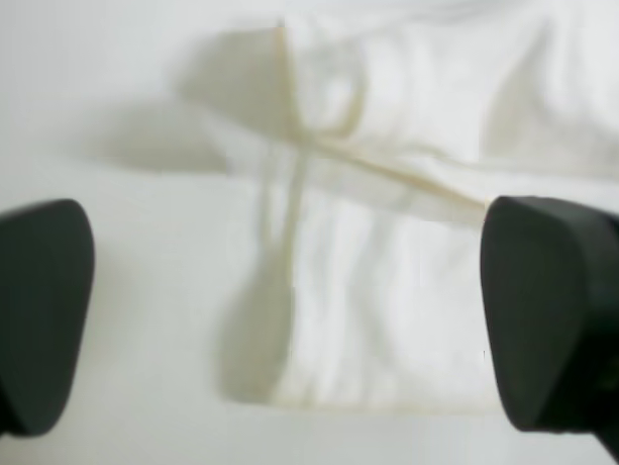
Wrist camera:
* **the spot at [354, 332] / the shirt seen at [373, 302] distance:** 1.3 cm
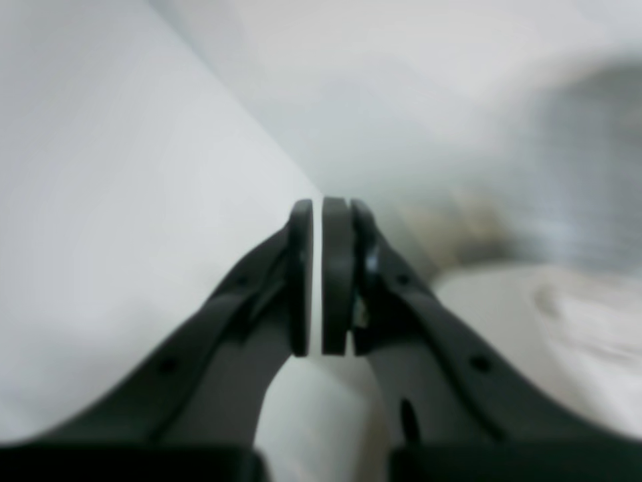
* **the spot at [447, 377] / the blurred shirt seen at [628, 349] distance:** 60.6 cm
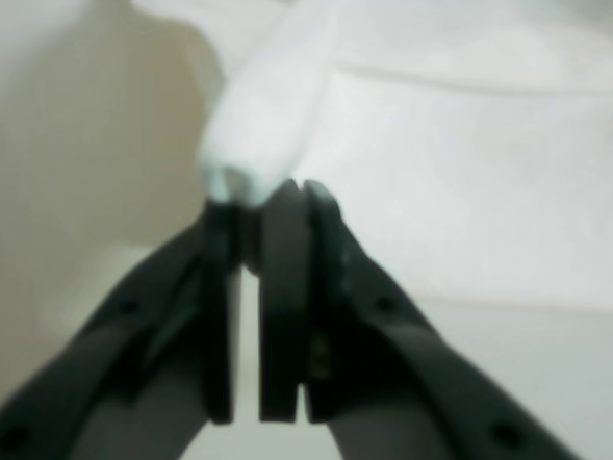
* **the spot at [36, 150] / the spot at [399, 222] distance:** 13.2 cm
